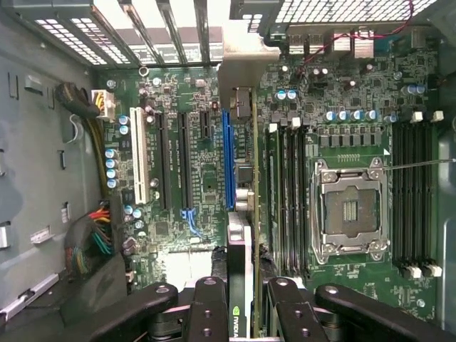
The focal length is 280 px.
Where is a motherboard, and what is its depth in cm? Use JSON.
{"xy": [343, 120], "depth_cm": 26.2}
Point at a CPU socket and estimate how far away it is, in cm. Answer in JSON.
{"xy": [349, 197], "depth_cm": 27.0}
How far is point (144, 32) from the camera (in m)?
0.187
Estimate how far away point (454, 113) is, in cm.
25.4
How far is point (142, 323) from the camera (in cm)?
9.0
